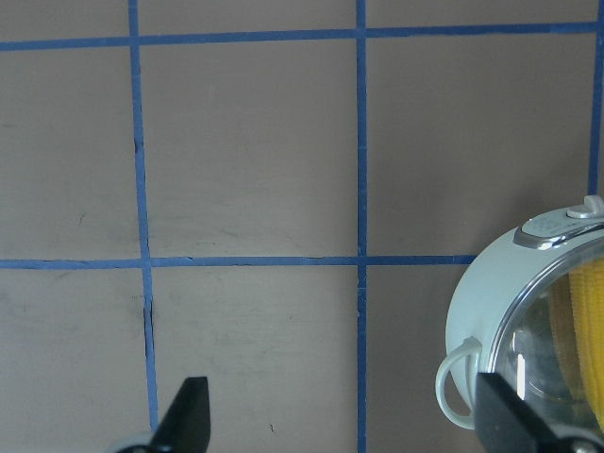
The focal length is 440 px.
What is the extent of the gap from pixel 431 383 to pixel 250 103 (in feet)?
1.200

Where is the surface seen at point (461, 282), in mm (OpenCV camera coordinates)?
(155, 57, 433)

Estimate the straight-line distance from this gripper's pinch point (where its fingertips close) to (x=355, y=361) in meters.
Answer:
0.343

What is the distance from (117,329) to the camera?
0.496 meters

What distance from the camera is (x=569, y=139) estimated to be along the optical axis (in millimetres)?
453

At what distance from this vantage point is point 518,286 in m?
0.348

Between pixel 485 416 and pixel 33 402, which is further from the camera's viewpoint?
pixel 33 402

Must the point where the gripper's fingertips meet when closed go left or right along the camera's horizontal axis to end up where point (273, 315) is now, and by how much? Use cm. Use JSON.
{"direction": "left", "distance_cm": 4.8}

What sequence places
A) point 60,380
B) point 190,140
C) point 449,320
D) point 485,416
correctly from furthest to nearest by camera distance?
point 60,380, point 190,140, point 449,320, point 485,416

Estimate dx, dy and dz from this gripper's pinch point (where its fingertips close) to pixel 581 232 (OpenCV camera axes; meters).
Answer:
(0.210, -0.053, 0.190)

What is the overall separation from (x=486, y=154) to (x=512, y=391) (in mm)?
374

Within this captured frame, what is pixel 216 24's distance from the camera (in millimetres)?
457

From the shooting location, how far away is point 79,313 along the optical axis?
496mm

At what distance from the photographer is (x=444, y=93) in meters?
0.455

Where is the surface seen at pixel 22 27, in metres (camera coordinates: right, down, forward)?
(-0.305, -0.213, 0.466)

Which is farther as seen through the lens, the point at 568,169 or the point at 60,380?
the point at 60,380

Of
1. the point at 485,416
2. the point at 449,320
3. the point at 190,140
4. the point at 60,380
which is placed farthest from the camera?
the point at 60,380

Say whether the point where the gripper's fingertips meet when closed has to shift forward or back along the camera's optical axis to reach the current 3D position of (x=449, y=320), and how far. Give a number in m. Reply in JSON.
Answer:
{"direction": "forward", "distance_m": 0.278}

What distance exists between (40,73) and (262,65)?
242 mm

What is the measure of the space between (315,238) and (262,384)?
0.178 metres

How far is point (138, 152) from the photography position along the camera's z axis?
0.474m

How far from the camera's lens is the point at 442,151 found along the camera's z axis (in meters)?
0.460

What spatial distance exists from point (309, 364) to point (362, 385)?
0.065 meters

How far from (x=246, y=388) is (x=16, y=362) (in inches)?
10.66

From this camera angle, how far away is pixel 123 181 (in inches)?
18.82

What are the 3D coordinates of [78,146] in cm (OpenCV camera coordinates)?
(-24.8, -8.6, 47.6)
